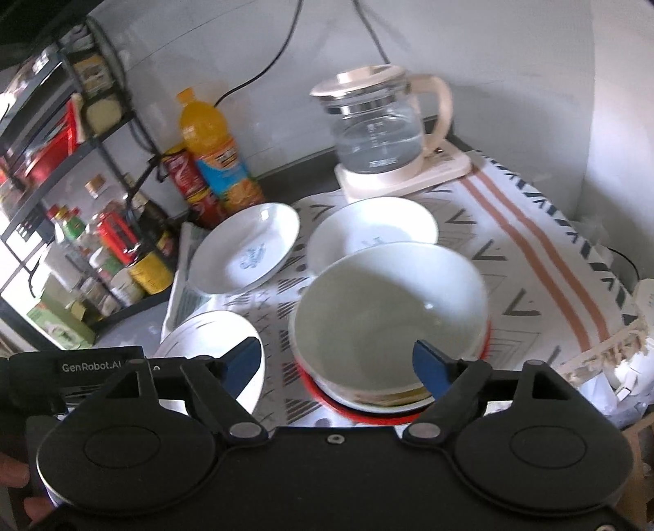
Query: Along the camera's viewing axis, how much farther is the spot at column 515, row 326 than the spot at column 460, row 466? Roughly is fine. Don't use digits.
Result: two hundred thirty-five millimetres
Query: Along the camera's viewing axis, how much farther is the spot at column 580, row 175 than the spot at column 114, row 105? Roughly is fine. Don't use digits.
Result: three hundred eighty-two millimetres
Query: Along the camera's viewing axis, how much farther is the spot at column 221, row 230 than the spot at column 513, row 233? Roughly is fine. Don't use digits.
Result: one hundred sixty-six millimetres
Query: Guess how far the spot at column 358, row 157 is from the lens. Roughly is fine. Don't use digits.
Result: four hundred thirty-four millimetres
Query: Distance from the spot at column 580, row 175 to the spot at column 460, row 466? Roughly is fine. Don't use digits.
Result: one thousand one hundred twenty-seven millimetres
